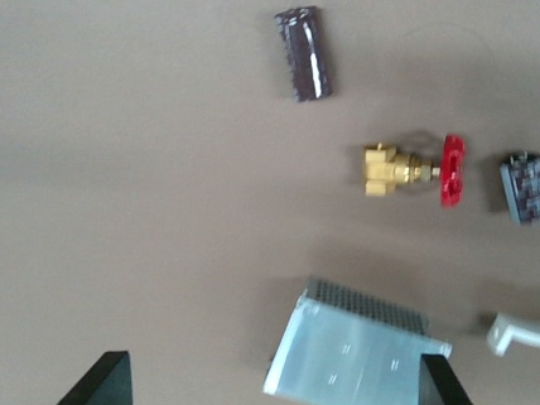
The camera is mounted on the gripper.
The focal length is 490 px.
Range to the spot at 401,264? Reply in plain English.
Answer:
The spot at 401,264 is at a depth of 402 mm.
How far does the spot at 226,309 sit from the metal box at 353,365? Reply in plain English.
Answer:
A string stretched from the metal box at 353,365 to the spot at 226,309 would measure 121 mm.
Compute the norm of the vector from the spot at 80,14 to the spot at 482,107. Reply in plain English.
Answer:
A string stretched from the spot at 80,14 to the spot at 482,107 would measure 305 mm.
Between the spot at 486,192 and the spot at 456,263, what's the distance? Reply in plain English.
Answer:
The segment joining the spot at 486,192 and the spot at 456,263 has a length of 65 mm.
